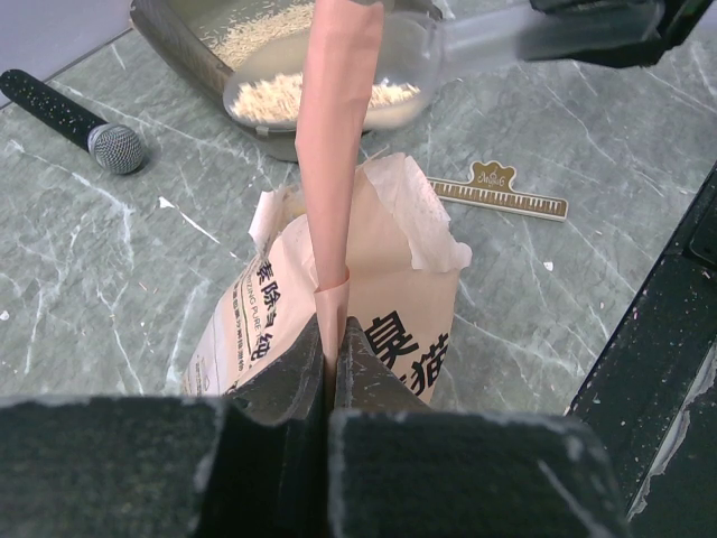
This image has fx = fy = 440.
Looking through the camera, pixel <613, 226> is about 41.2 cm away.
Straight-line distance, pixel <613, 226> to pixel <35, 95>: 64.6 cm.
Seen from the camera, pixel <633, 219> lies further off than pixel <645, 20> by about 19.1 cm.
